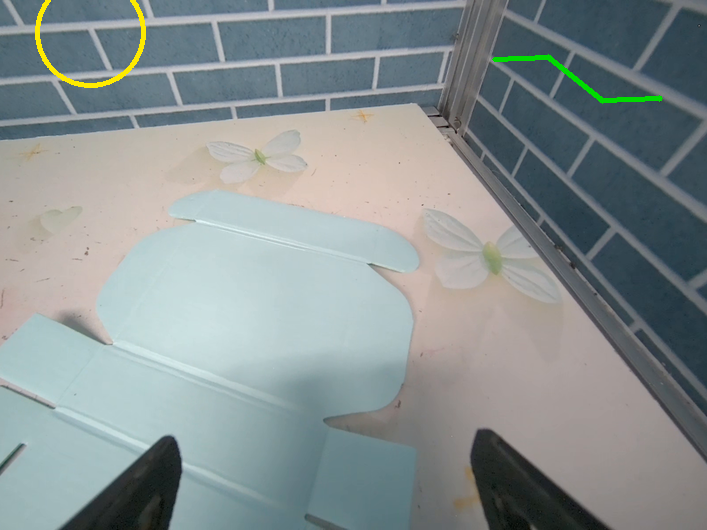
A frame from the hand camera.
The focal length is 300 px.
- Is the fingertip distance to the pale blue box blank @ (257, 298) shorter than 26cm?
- yes
